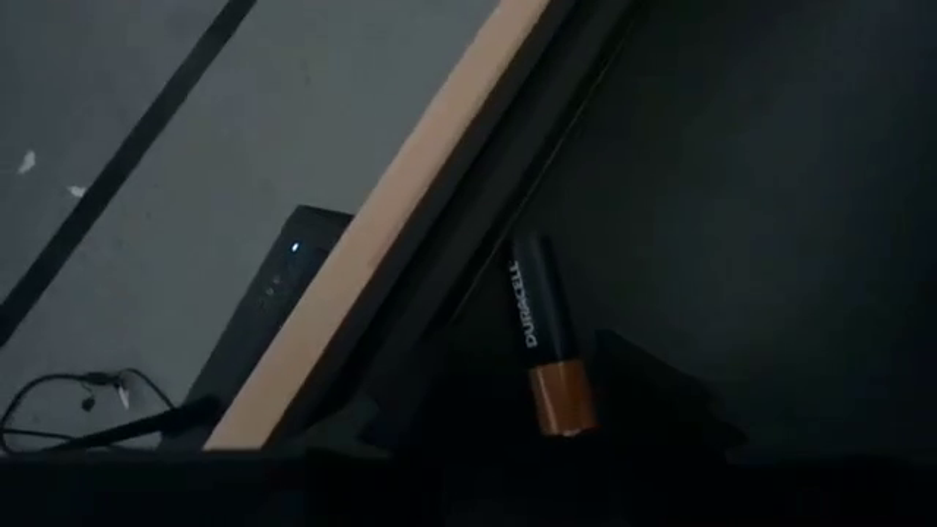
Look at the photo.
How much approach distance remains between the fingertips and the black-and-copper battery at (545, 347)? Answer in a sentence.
Depth-wise, along the approach, the black-and-copper battery at (545, 347) lies in front of the fingers by 0.6 cm.

